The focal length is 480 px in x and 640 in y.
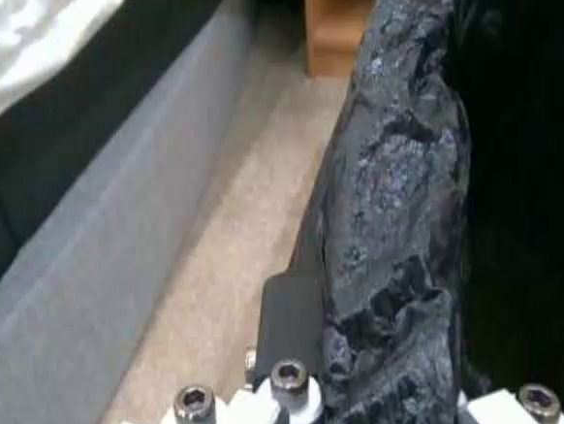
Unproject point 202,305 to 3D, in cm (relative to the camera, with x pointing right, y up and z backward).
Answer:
(-11.4, -10.0, -67.5)

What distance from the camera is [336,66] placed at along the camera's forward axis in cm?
104.7

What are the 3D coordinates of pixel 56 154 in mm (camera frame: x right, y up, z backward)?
(-237, 44, -510)

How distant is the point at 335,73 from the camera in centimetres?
105.5

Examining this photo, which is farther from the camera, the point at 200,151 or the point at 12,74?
the point at 200,151

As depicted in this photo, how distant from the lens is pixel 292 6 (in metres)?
1.330

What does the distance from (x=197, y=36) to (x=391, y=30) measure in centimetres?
69.6

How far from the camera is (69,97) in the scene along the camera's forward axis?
51.2cm

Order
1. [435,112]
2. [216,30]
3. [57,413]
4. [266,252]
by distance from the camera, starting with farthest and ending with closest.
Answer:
[216,30]
[266,252]
[57,413]
[435,112]

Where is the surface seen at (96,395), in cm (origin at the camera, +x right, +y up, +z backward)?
(-22.2, -16.5, -56.2)

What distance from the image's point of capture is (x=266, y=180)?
2.766 ft

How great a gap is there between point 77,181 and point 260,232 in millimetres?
295

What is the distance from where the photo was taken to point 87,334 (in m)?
0.542

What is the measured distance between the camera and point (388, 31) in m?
0.137

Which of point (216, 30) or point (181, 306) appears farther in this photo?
point (216, 30)

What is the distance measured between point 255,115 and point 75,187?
493mm

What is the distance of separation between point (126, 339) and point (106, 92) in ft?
0.755

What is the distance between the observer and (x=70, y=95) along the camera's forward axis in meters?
0.513

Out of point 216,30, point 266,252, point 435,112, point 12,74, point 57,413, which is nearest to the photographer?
point 435,112

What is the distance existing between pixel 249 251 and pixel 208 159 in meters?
0.173

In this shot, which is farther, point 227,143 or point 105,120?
point 227,143

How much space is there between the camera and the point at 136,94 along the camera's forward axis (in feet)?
2.087

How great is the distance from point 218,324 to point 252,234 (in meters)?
0.147
